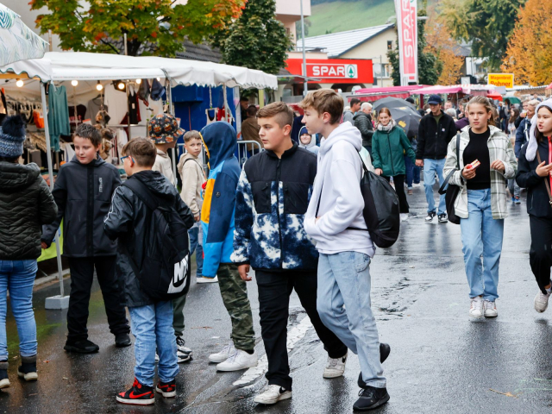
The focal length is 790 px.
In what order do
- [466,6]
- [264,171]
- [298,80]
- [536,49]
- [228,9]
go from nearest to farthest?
[264,171], [228,9], [298,80], [536,49], [466,6]

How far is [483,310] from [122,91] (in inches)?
383

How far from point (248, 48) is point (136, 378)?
25841 millimetres

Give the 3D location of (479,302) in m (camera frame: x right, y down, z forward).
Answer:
(1.85, 0.86, 7.14)

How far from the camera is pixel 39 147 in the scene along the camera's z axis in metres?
12.5

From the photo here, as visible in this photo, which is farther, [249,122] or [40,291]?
[249,122]

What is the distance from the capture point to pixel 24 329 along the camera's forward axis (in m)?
5.95

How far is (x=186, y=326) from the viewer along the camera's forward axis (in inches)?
293

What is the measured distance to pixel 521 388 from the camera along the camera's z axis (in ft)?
17.0

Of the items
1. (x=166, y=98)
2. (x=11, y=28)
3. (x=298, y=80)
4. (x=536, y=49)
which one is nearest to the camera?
(x=11, y=28)

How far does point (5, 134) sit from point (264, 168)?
2.02m

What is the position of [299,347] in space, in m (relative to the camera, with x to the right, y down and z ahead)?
(0.20, 1.16, 6.51)

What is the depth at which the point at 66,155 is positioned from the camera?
44.2 feet

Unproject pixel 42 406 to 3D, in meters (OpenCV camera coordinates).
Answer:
(-1.59, 1.36, 5.38)

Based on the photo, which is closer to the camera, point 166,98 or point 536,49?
point 166,98

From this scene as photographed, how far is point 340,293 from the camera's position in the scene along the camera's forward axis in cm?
498

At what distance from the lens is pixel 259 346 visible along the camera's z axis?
21.8ft

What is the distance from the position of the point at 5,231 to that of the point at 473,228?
156 inches

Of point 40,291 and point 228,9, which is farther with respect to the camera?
point 228,9

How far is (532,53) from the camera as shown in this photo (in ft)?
179

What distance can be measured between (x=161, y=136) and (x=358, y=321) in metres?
3.30

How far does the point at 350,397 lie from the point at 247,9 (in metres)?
27.2

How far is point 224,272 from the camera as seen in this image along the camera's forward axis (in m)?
5.93
